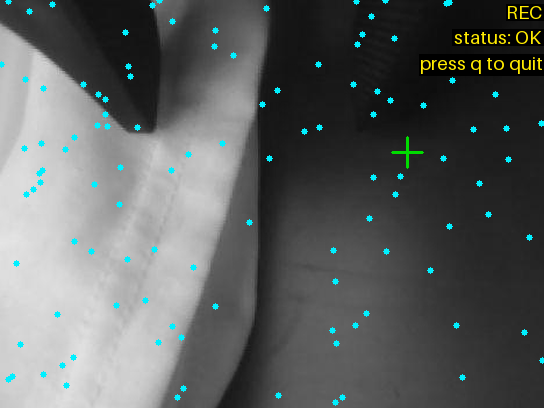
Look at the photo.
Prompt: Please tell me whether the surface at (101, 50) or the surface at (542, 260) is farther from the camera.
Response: The surface at (542, 260)

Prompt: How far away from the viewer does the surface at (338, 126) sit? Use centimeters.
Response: 12.6 cm

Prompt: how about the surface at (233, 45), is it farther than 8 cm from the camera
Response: Yes

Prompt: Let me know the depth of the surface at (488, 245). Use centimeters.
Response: 11.2 cm

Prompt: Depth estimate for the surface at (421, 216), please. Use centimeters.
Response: 11.7 cm

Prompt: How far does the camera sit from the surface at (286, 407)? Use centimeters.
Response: 12.0 cm

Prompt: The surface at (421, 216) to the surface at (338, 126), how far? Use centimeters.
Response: 2.7 cm

